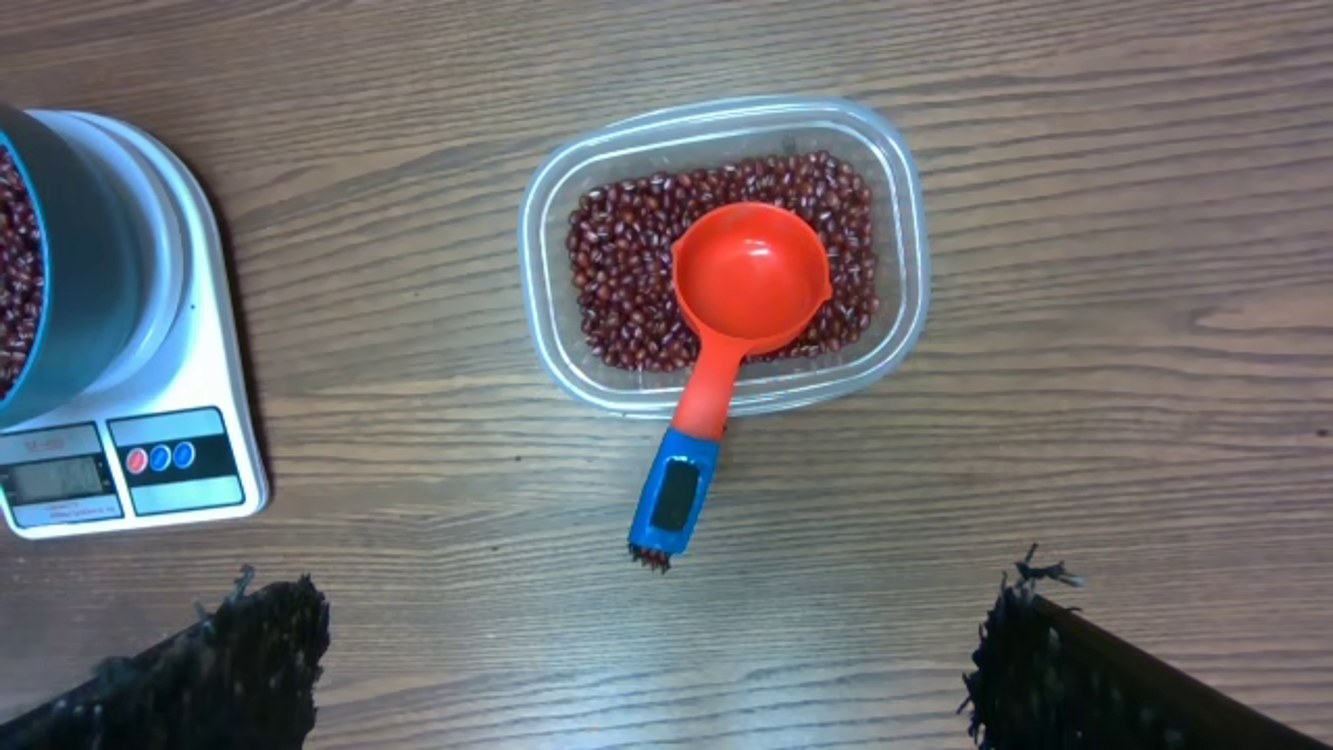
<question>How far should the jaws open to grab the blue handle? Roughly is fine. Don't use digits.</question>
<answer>Two centimetres.</answer>
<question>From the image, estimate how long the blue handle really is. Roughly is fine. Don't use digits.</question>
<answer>Four centimetres.</answer>
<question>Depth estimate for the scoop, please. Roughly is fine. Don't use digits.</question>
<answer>Twenty-nine centimetres.</answer>
